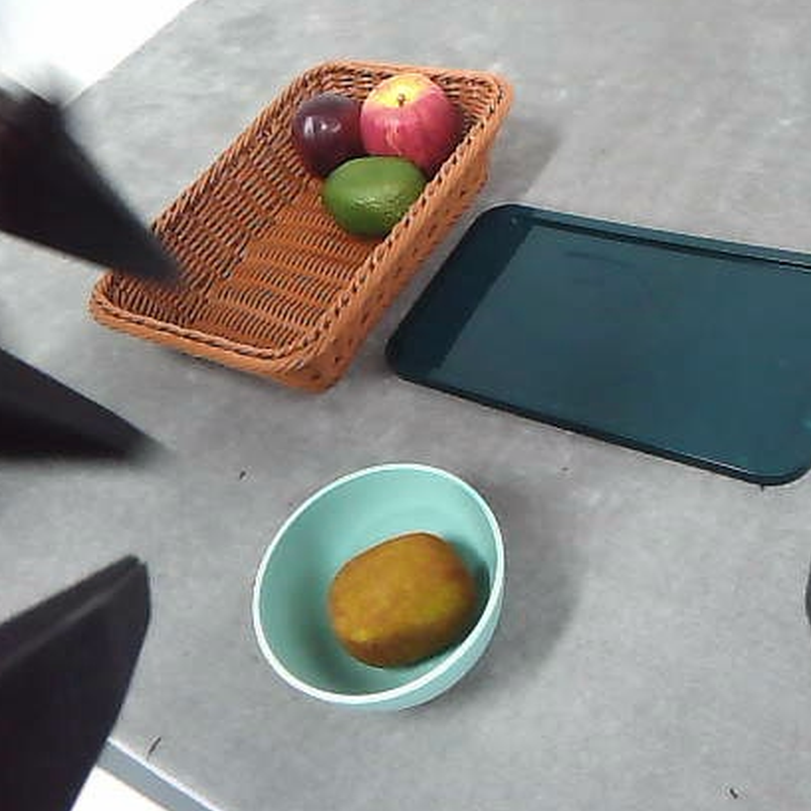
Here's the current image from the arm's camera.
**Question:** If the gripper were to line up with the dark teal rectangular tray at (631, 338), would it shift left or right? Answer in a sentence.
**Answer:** To grasp the dark teal rectangular tray at (631, 338), the jaws have to slide right.

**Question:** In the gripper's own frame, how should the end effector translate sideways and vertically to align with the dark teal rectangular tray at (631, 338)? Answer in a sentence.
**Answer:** The alignment correction needed for the dark teal rectangular tray at (631, 338) in the gripper's frame is 9.2 centimeters to the right and 10.6 centimeters down.

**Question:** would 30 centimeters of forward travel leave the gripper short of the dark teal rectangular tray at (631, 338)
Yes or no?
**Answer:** yes

